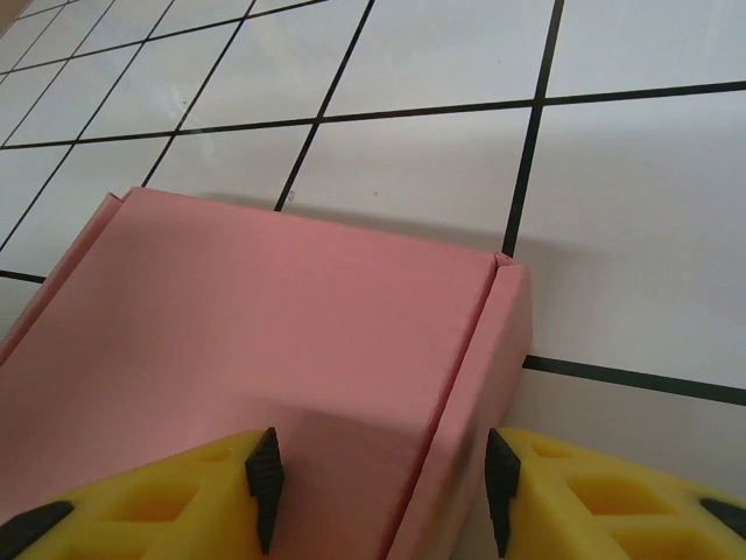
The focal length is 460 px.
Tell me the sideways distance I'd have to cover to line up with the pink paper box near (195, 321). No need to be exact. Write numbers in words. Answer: left: five centimetres
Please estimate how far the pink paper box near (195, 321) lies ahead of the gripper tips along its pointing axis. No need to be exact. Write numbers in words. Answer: four centimetres
